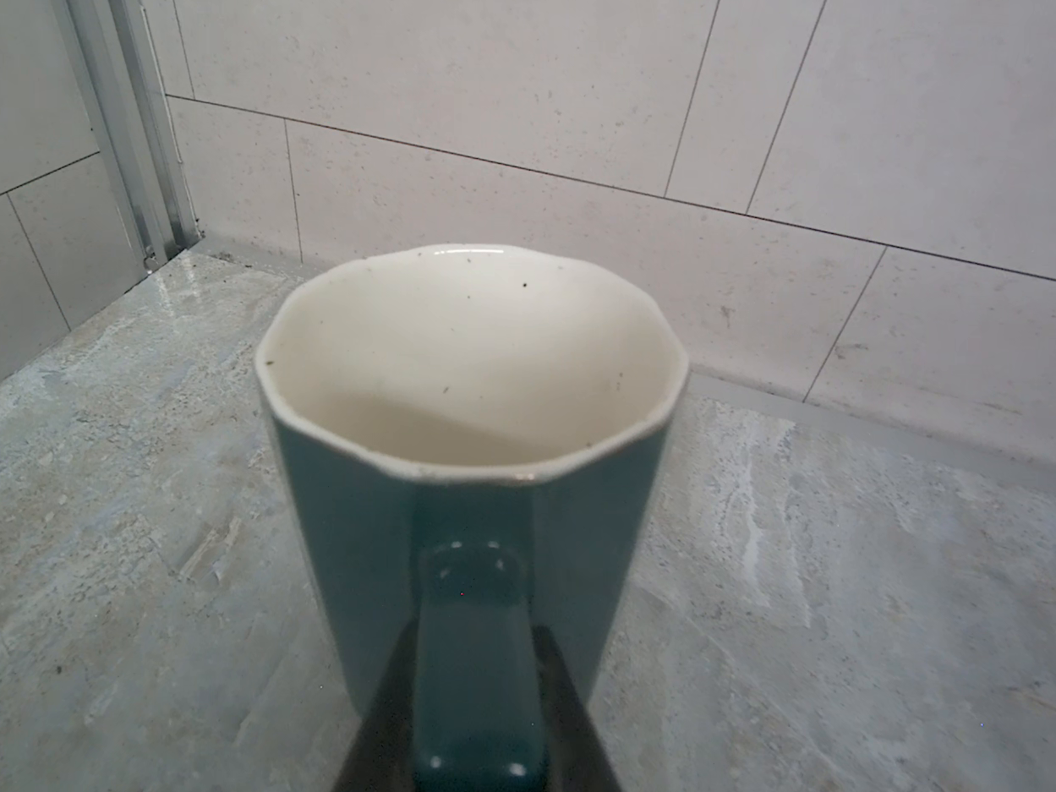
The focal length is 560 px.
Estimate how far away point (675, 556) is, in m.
0.211
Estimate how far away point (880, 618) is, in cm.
19.7
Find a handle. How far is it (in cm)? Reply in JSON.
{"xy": [474, 722], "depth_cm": 6.4}
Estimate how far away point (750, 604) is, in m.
0.198
